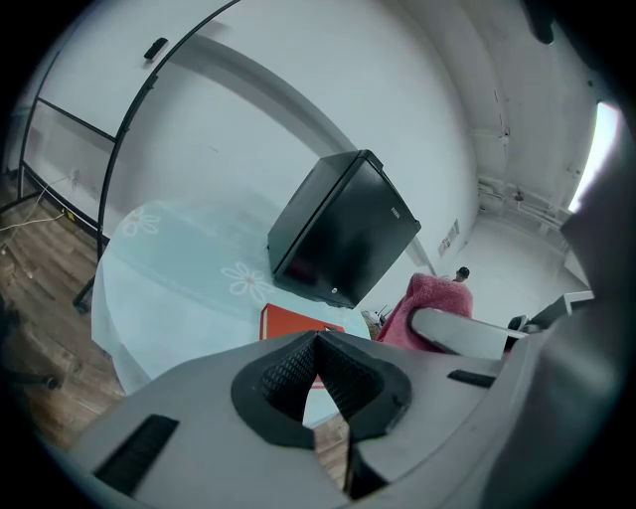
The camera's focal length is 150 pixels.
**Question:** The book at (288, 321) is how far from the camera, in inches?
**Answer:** 12.3 inches

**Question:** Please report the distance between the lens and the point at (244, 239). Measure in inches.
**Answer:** 22.7 inches

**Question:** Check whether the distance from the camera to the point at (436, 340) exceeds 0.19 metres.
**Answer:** no

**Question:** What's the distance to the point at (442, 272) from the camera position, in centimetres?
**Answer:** 224.0 centimetres

